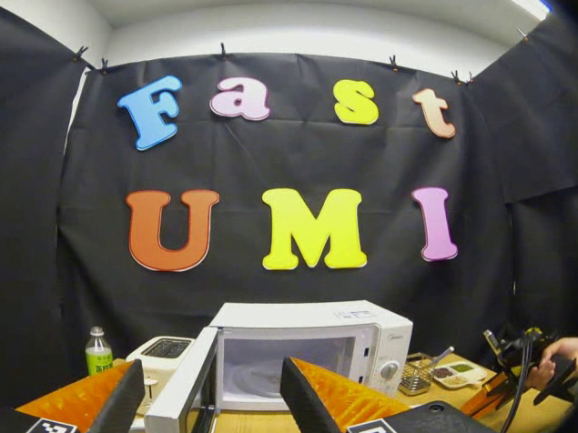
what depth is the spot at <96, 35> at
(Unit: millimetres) 1410 mm
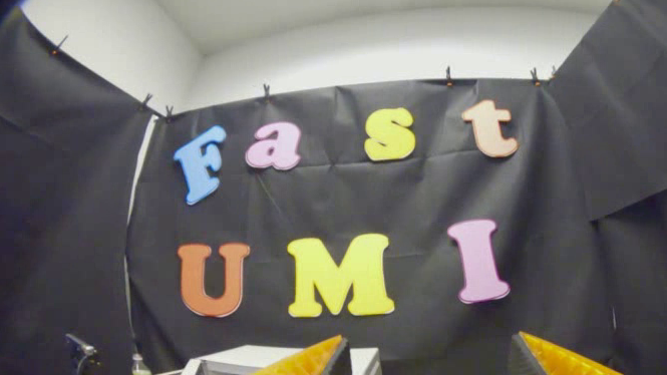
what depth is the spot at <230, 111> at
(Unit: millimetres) 1394 mm
